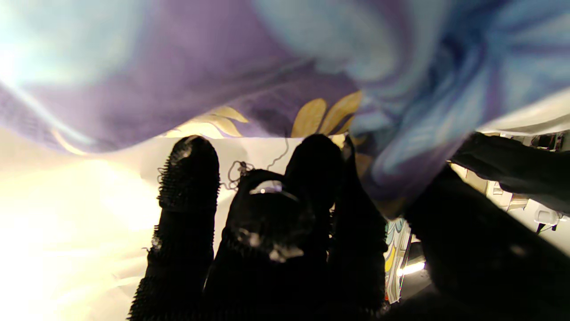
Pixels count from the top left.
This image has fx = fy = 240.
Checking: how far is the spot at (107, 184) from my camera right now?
I'd estimate 51.0 cm.

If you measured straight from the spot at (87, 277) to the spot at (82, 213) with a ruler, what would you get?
16.6 cm

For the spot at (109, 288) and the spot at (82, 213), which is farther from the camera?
That would be the spot at (109, 288).

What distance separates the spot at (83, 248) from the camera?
Around 51.9 cm.

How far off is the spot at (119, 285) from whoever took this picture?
I'd say 59.7 cm.

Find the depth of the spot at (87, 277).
54.4 cm or so.

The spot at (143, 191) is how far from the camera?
About 56.6 cm.

